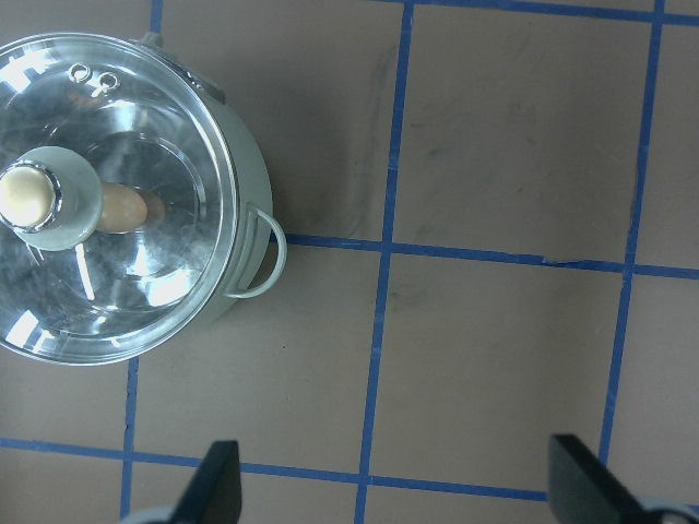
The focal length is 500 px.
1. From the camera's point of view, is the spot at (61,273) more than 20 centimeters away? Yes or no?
yes
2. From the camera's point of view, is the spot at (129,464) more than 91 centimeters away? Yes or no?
no
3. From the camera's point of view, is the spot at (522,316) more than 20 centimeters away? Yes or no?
yes
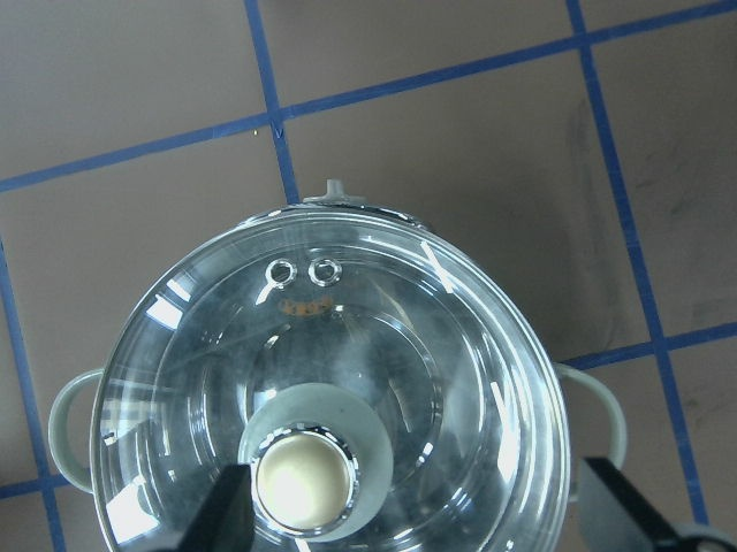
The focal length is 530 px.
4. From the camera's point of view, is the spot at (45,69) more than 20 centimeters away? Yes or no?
yes
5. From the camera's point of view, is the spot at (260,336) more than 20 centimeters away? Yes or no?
yes
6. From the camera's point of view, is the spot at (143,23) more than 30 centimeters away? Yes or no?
yes
